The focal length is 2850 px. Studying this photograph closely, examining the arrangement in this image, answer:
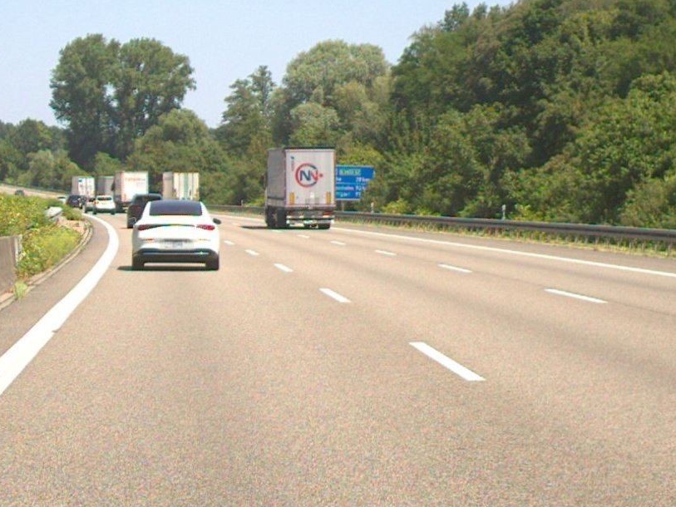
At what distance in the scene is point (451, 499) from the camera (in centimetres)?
1451

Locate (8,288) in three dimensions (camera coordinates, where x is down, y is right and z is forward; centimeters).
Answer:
(50, -466, 4017)

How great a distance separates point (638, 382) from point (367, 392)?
283cm

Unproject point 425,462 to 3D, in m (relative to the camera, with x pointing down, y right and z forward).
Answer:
(1.20, 0.50, 16.49)

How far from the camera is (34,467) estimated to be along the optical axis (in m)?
16.0

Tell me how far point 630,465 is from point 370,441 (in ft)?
6.81

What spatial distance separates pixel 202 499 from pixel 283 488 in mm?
741

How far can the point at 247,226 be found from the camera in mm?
57130

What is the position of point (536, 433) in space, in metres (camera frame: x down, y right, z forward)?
(1.15, 1.28, 18.40)

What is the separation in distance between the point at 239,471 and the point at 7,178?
33284mm

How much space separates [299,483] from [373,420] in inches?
174

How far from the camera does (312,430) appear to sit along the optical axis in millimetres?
18789

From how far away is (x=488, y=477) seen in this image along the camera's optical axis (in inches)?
615

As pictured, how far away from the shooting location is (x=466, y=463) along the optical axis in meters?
16.5

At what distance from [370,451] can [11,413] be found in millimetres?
3461

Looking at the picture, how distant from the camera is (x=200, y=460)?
16.6 m

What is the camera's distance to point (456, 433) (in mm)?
18401

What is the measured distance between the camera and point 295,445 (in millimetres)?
17654
